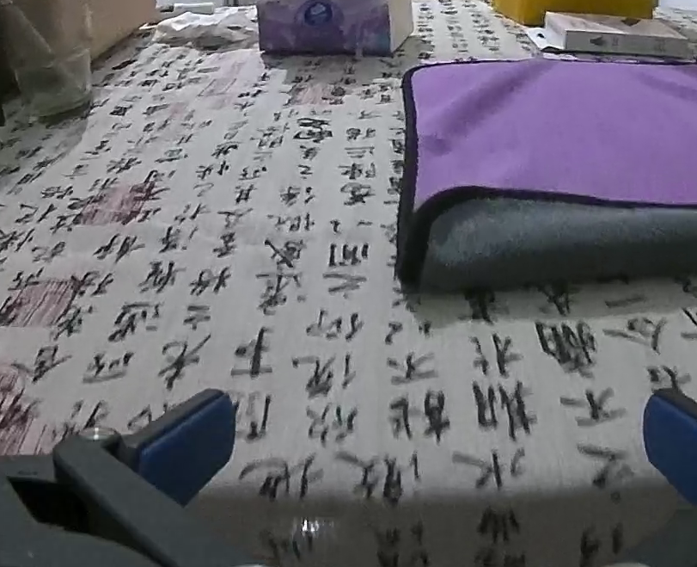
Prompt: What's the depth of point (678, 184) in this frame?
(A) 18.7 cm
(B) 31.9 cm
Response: B

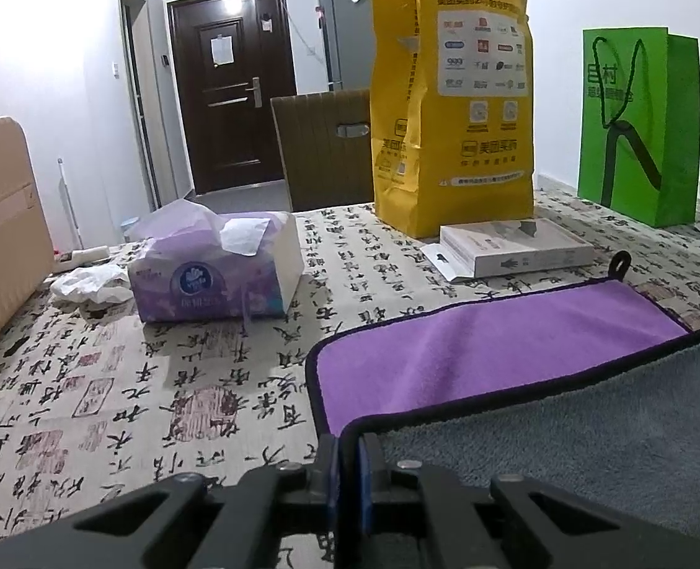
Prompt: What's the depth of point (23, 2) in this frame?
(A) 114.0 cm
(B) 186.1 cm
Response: B

